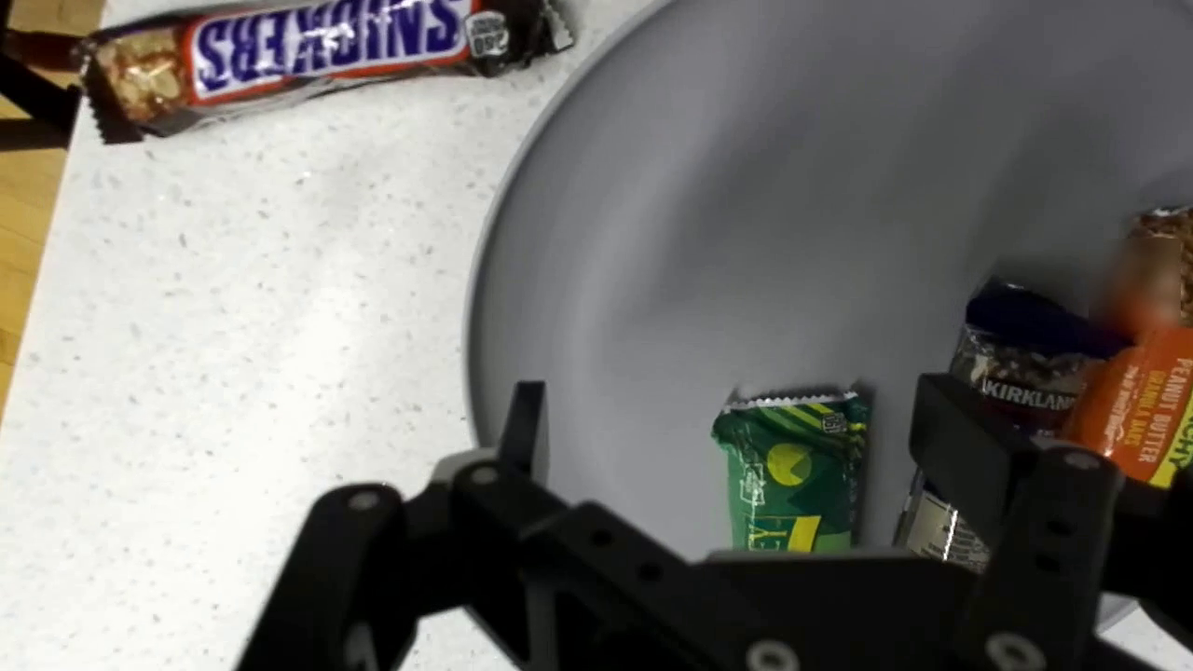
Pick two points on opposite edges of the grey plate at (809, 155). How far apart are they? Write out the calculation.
True size ≈ 19.9 cm
Edges: (473, 279), (1095, 279)
Size in the image = 1095 - 473 = 622 px
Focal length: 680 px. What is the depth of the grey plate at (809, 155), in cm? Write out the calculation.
Distance = focal length × true size / size in the image = 680 × 19.9 / 622 = 21.8 cm
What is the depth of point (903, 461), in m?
0.241
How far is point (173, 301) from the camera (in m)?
0.229
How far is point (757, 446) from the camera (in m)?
0.220
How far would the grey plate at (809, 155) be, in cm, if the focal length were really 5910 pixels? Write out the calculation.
Distance = focal length × true size / size in the image = 5910 × 19.9 / 622 = 189.1 cm
